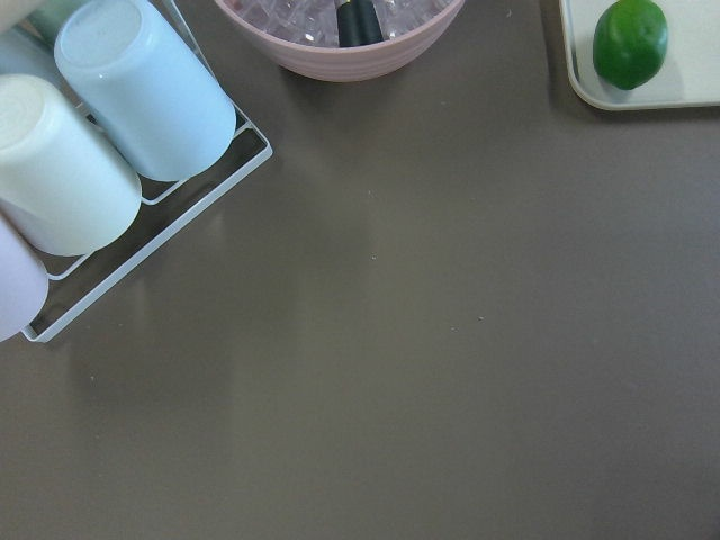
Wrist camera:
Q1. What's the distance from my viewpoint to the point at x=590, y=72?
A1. Around 0.412 meters.

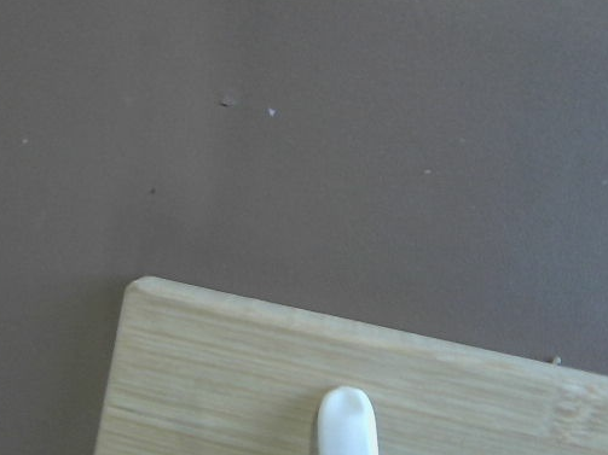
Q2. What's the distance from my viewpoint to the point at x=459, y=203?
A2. Around 0.188 meters.

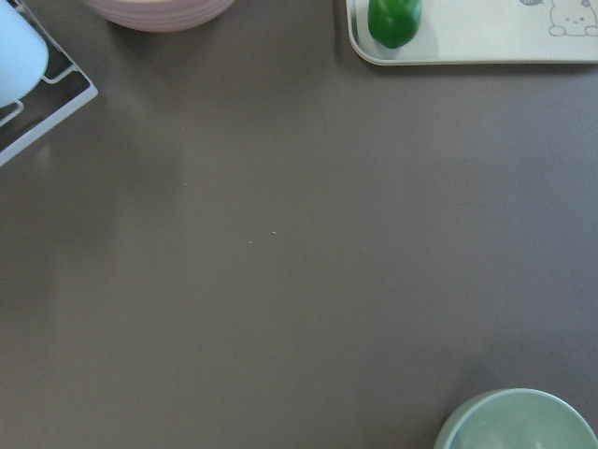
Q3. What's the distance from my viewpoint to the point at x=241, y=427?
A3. Around 0.295 meters.

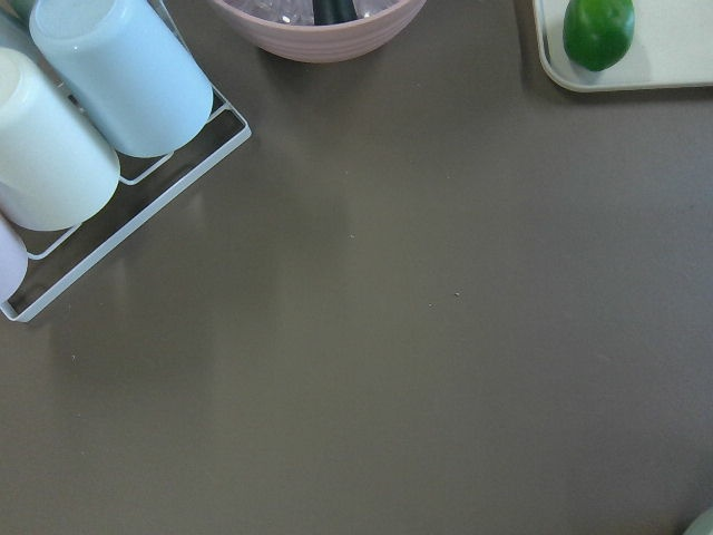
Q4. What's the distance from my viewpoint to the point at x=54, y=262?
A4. Around 0.386 meters.

